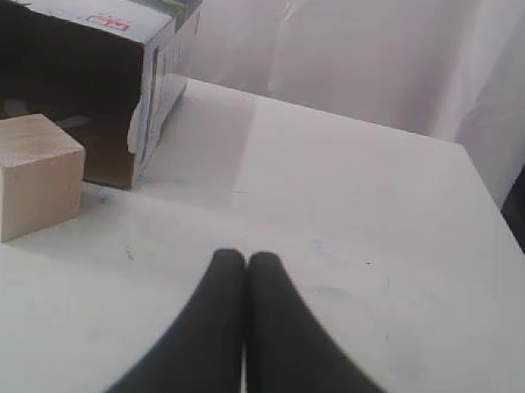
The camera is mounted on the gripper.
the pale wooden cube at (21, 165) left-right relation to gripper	Left
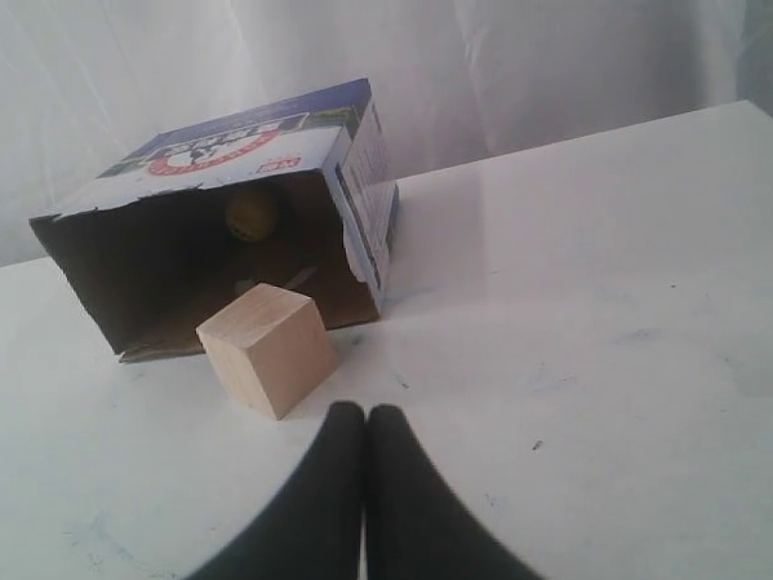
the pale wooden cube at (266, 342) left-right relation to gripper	Left
